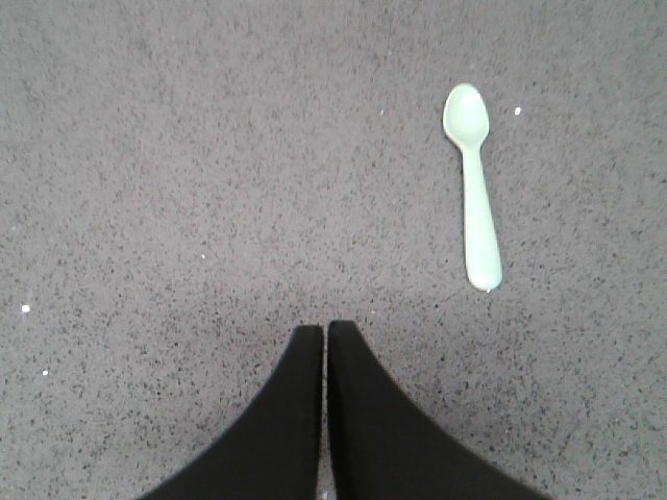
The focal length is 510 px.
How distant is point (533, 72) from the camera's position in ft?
1.342

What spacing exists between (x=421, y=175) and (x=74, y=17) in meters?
0.334

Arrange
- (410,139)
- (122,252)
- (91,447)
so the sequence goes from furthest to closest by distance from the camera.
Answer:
(410,139), (122,252), (91,447)

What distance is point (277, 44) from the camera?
1.418ft

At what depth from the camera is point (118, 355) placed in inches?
12.88

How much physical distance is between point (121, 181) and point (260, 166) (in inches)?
4.03

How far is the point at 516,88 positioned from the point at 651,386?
0.751 feet

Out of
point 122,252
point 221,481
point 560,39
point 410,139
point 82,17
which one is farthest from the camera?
point 82,17

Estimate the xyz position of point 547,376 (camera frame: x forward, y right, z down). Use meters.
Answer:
(0.312, 0.136, 0.090)

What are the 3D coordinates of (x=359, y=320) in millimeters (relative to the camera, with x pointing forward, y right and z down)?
(330, 24, 60)

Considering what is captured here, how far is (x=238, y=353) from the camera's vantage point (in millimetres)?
325

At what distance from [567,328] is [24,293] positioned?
353 millimetres

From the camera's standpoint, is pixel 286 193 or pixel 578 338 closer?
pixel 578 338

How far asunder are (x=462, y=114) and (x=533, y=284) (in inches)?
5.24

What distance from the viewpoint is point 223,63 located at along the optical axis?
426 mm

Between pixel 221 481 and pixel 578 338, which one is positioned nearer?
pixel 221 481

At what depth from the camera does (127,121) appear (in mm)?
404

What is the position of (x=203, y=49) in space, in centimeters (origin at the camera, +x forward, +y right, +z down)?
(43.3, -9.9, -14.9)

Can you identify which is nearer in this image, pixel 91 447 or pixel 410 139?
pixel 91 447

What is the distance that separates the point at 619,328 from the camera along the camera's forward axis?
12.68 inches

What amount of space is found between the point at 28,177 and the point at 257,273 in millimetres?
192

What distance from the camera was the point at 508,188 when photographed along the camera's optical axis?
0.366 meters

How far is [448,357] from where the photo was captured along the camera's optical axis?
31.8 cm
